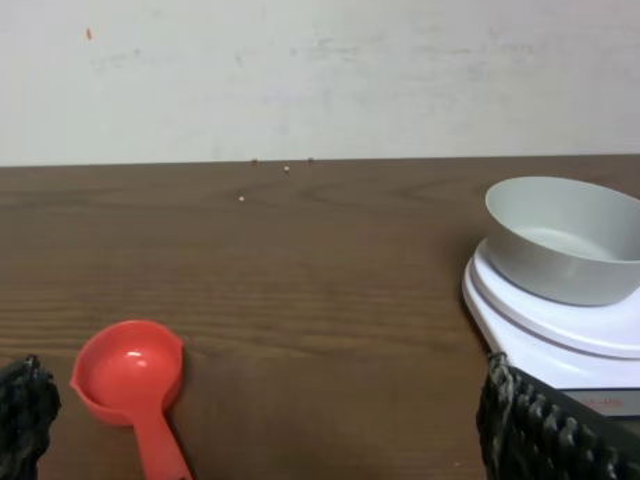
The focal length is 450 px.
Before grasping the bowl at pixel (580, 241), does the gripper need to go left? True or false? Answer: false
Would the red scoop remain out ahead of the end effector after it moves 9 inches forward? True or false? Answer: false
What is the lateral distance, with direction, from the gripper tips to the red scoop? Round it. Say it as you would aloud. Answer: left by four inches
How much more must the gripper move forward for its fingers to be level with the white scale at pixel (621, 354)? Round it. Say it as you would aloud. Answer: six inches
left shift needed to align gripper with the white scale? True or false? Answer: false
